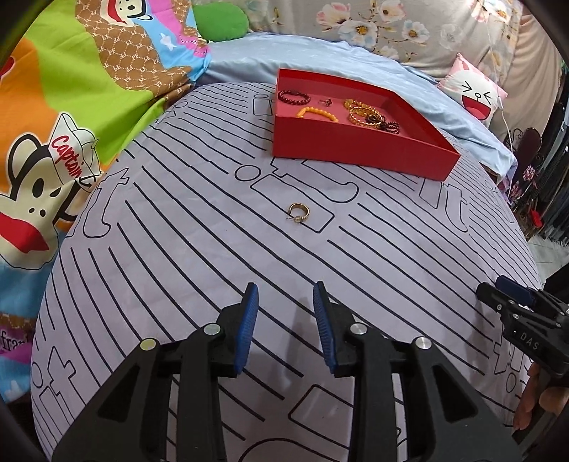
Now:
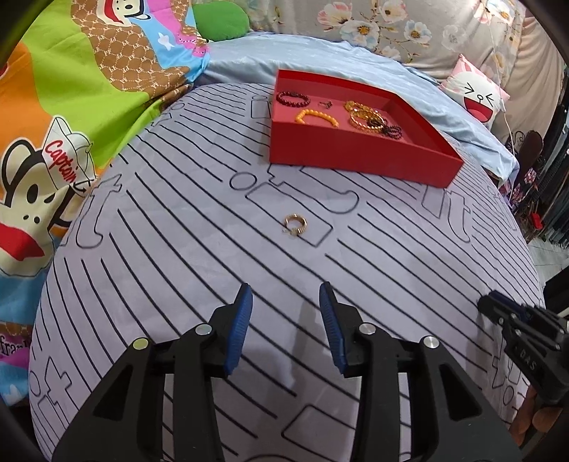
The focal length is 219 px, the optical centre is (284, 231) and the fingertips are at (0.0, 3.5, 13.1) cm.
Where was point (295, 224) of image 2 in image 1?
[298, 212]
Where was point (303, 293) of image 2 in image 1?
[308, 275]
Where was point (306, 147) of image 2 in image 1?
[307, 141]
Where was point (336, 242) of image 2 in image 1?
[338, 229]
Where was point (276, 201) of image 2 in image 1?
[280, 191]
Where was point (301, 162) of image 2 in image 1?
[303, 156]
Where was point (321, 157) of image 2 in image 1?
[322, 151]
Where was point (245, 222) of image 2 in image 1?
[251, 210]
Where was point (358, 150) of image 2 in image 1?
[357, 144]
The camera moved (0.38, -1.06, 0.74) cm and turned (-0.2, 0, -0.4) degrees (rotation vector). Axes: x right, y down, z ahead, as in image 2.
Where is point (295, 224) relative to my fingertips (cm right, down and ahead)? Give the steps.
Same point in image 1: (298, 212)
Lens distortion: small
With the camera's turn undone = (298, 212) rotated by (0.2, 0, 0.4) degrees = (298, 211)
Shift in y = 211 - 224 = -13 px
Pixels from centre = 211 - 231 = -20 px
Depth = (focal length * move down - pixels from centre * move ahead) / shift = (219 * (-1.06) - (-20) * 0.74) / (-13) = (-232.14 - (-14.8)) / (-13) = -217.34 / (-13) = 16.7 cm
Right of the camera = (x - centre x) * depth / focal length = (295 - 284) * 16.7 / 219 = 0.8 cm
Down from the camera = (y - centre y) * depth / focal length = (224 - 231) * 16.7 / 219 = -0.5 cm
Offset = (right, down, depth) - fingertips = (0.8, -0.5, 16.7) - (0.0, 3.5, 13.1) = (0.8, -4.0, 3.6) cm
Would the fingertips close on that exact spot? no
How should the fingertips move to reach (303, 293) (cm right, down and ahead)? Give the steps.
Same point in image 1: (308, 275)
Lens distortion: small
With the camera's turn undone = (308, 275) rotated by (0.2, 0, 0.4) degrees = (308, 274)
Shift in y = 274 - 293 = -19 px
Pixels from centre = 274 - 231 = 43 px
Depth = (focal length * move down - pixels from centre * move ahead) / shift = (219 * (-1.06) - 43 * 0.74) / (-19) = (-232.14 - 31.82) / (-19) = -263.96 / (-19) = 13.9 cm
Right of the camera ~ 1.2 cm
Down from the camera ~ 4.1 cm
Offset = (right, down, depth) - fingertips = (1.2, 4.1, 13.9) - (0.0, 3.5, 13.1) = (1.2, 0.6, 0.8) cm
Would the fingertips close on that exact spot? maybe
